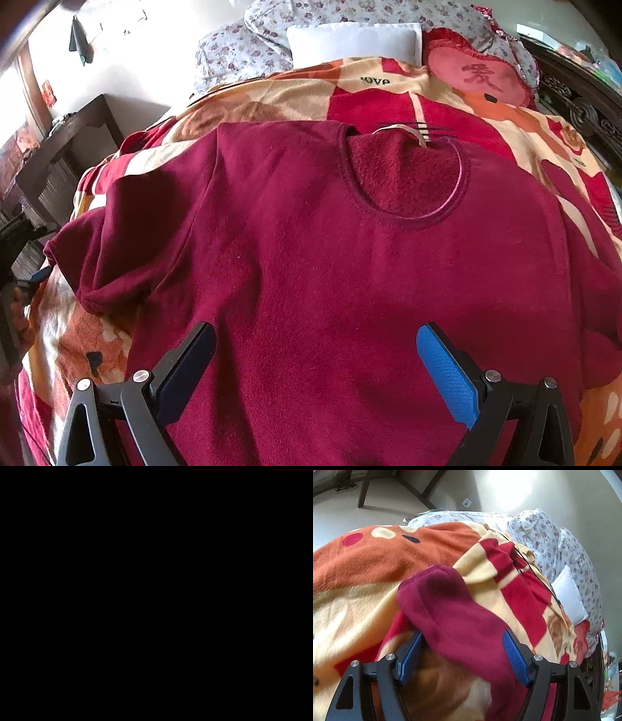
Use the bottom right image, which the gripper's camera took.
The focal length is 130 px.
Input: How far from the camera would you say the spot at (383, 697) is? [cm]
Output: 3.9 cm
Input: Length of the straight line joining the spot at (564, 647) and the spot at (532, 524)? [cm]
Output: 66.6 cm
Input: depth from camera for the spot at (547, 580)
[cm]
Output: 47.0 cm
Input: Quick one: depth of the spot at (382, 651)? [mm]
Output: 82 mm
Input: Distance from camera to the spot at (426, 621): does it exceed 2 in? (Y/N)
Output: Y
